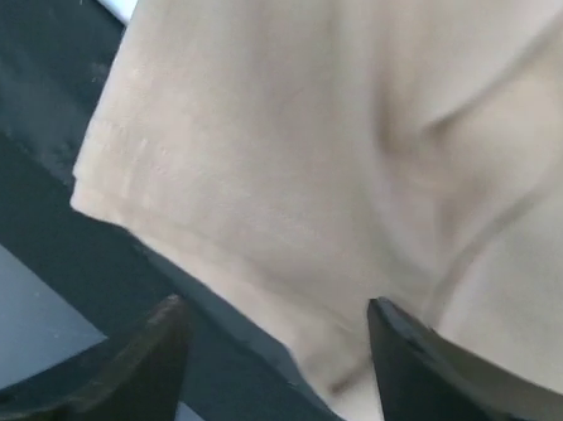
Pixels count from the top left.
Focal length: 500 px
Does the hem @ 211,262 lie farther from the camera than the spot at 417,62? yes
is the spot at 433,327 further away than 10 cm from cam yes
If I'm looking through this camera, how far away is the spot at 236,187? 17 cm
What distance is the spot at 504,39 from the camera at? 13 cm
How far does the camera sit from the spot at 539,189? 14 cm
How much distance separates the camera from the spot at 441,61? 14 cm
